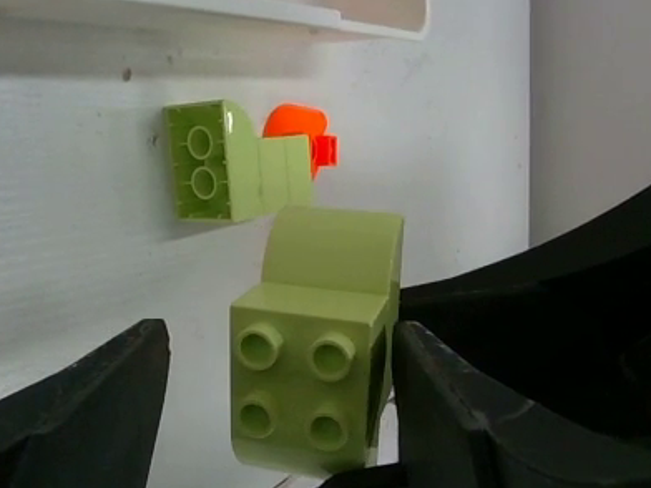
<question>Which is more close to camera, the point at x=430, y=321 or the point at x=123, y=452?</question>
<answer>the point at x=123, y=452</answer>
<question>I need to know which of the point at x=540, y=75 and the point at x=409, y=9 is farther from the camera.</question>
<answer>the point at x=540, y=75</answer>
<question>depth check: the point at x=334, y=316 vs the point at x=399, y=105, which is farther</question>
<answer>the point at x=399, y=105</answer>
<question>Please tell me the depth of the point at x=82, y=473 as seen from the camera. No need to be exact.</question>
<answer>~4 inches</answer>
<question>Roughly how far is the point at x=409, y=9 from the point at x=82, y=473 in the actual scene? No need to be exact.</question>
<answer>~12 inches</answer>
